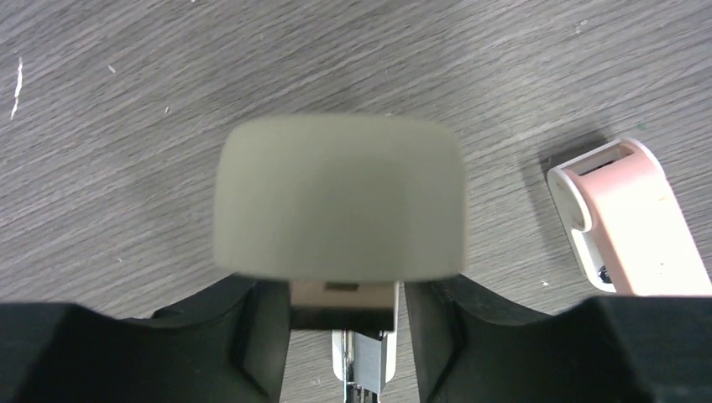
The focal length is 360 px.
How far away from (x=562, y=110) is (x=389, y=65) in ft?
0.220

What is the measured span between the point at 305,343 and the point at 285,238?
106mm

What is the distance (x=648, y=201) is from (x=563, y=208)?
1.11 inches

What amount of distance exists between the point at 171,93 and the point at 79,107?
40mm

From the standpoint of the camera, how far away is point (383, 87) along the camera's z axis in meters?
0.136

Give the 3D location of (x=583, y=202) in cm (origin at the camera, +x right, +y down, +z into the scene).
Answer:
(7.6, 0.0, 12.0)

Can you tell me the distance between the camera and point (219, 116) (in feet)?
0.470

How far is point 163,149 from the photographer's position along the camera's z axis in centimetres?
14.9

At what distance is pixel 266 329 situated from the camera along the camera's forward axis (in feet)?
0.311

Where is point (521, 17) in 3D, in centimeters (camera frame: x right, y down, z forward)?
(5.8, -6.5, 12.5)

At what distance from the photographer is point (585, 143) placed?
13.9 centimetres

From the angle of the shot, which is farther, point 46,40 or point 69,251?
point 69,251

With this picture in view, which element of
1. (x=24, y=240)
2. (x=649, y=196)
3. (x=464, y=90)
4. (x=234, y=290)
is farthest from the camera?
(x=24, y=240)

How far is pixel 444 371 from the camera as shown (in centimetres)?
7.9

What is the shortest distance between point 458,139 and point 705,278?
0.090 meters

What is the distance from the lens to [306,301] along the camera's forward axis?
12.7cm

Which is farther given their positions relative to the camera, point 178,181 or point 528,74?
point 178,181

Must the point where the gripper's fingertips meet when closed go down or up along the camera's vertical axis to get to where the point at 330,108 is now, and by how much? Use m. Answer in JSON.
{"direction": "up", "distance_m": 0.055}

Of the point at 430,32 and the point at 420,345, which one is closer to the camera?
the point at 420,345

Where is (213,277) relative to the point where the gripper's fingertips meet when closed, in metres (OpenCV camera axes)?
(-0.064, 0.017, 0.020)

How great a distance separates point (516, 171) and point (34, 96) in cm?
19.6

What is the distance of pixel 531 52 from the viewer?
12.9 centimetres

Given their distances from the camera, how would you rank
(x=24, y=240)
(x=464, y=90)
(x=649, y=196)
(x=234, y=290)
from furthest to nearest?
1. (x=24, y=240)
2. (x=464, y=90)
3. (x=649, y=196)
4. (x=234, y=290)

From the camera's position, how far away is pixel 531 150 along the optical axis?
0.462 feet

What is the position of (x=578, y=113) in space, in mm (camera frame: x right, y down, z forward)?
(84, -34, 135)

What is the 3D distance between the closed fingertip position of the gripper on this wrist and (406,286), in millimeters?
29

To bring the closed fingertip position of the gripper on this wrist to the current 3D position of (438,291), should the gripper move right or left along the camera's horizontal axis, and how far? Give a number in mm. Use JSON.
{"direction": "right", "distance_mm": 23}
